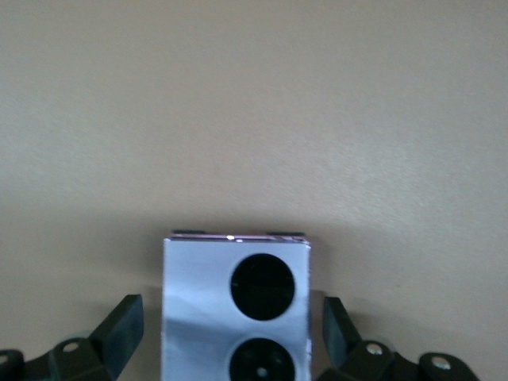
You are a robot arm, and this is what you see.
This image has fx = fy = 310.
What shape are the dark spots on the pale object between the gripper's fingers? They are round circles.
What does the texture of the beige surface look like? It looks mostly smooth and plain, with a slight sheen.
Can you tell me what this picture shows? A pale, phone-like object with two dark lenses sits between two black gripper fingers against a plain beige surface.
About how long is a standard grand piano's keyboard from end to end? About 1.2 metres (4 feet)
